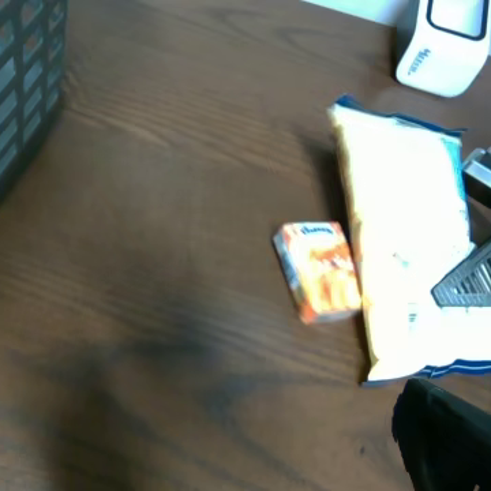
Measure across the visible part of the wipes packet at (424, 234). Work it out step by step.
Actual span: about 20.4 cm
Edges: (407, 118), (445, 373)
Apparent span = sqrt((445 - 407)^2 + (373 - 118)^2) = 258 px
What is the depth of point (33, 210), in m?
0.34
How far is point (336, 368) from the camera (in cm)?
31.7
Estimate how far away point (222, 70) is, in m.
0.47
